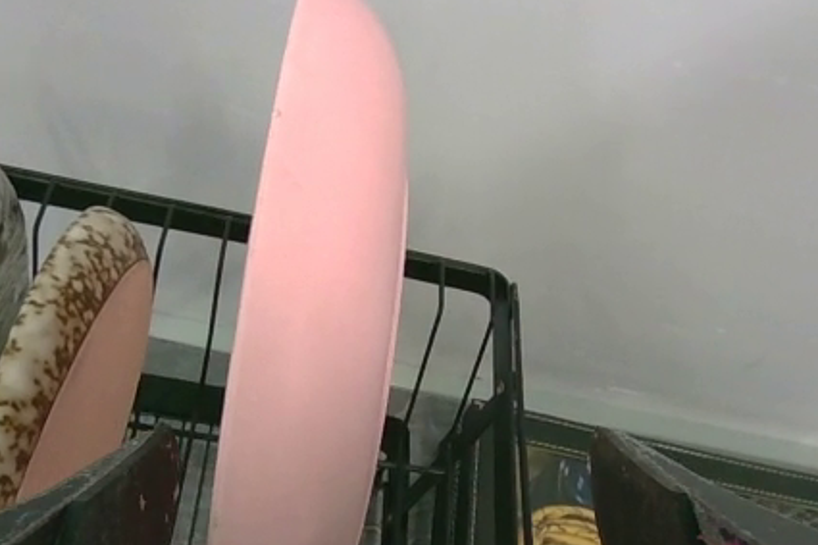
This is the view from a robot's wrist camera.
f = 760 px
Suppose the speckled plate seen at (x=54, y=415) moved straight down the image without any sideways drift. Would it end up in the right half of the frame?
no

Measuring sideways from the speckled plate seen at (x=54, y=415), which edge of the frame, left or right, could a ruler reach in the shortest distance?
left

